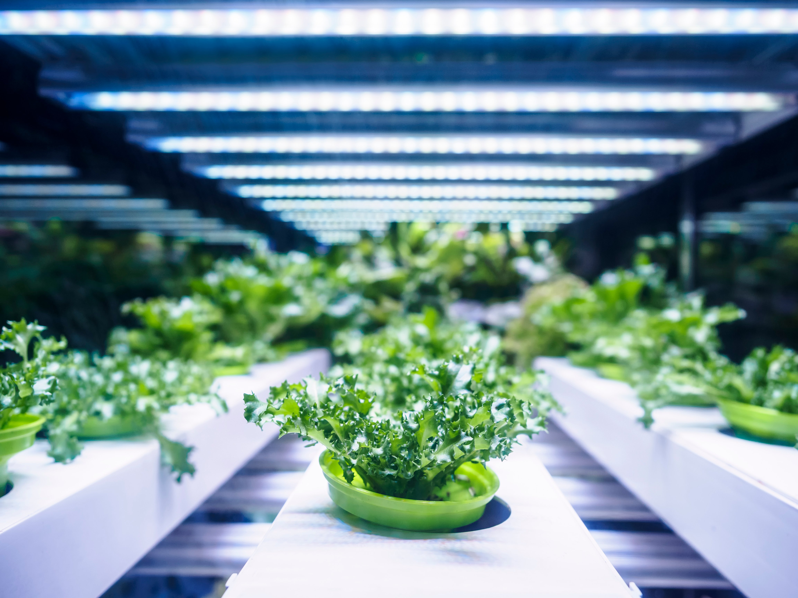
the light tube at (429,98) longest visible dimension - 1.18 meters.
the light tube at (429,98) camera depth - 0.92 meters.
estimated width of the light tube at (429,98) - 0.03 meters.
